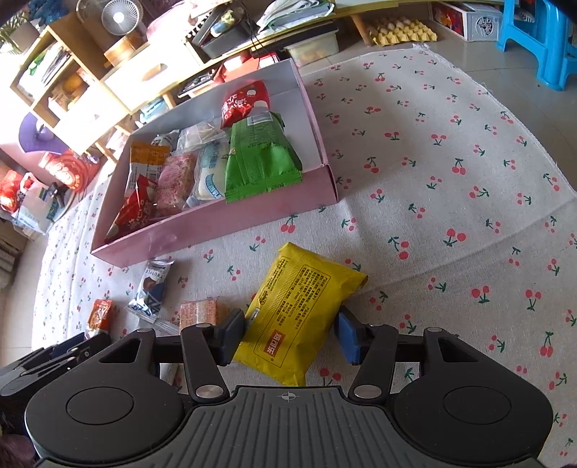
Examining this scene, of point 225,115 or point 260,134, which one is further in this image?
point 225,115

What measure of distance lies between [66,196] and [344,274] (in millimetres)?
1823

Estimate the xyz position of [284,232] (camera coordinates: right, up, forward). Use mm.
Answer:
(-4, 12, 212)

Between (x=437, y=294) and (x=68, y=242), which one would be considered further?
(x=68, y=242)

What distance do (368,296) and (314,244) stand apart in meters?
0.06

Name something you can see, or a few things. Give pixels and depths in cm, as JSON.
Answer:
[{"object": "yellow packet", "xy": [295, 313], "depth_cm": 12.8}]

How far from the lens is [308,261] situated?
138 mm

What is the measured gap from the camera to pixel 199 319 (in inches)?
7.11

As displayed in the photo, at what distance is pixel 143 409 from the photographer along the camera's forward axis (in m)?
0.05

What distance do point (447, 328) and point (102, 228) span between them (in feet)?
1.08

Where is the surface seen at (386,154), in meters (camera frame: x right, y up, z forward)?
(0.083, 0.080, 0.210)

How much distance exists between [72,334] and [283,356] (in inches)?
12.80

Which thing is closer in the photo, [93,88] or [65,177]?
[93,88]

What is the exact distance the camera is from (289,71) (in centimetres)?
27.4

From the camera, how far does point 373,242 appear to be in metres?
0.18

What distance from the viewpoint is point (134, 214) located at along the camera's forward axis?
0.753ft

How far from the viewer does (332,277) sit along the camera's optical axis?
13.2 centimetres

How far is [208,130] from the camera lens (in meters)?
0.23
